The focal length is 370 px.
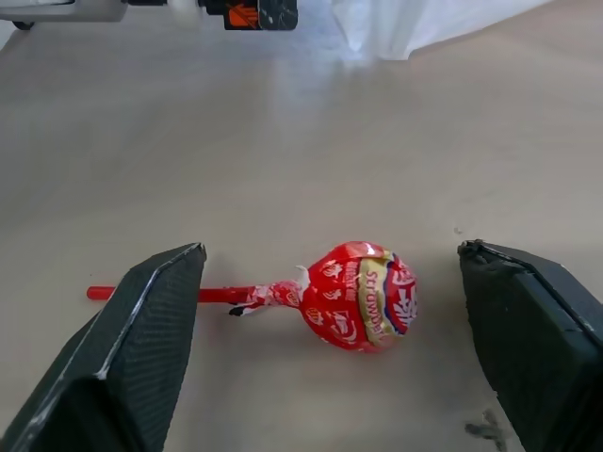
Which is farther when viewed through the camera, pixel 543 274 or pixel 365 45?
pixel 365 45

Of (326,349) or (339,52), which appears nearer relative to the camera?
(326,349)

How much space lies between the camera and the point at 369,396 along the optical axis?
0.089 m

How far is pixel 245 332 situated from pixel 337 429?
33 mm

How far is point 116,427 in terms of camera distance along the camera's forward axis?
0.060m

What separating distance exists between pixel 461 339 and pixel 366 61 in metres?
0.146

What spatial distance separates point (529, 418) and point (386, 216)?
0.067 m

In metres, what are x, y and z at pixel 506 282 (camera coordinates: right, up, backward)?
(0.043, -0.012, -0.075)

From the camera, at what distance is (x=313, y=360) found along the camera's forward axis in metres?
0.094

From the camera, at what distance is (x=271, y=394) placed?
9.0cm

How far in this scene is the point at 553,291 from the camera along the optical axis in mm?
67

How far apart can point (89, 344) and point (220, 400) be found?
0.131 feet

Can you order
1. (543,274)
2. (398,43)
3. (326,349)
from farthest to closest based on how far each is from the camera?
(398,43)
(326,349)
(543,274)

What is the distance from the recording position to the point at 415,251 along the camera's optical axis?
0.367 feet

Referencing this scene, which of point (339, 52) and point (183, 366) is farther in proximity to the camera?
point (339, 52)

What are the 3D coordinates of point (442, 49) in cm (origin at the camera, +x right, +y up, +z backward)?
(7.4, 8.9, -18.7)

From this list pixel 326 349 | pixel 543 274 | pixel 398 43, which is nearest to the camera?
pixel 543 274

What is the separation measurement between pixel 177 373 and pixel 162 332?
0.039ft

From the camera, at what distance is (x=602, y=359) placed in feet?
0.181

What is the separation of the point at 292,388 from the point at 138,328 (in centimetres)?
4.3

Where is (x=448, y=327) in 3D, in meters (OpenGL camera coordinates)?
(0.040, -0.027, -0.098)

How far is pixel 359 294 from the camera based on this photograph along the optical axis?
0.281ft

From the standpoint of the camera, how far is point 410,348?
95mm
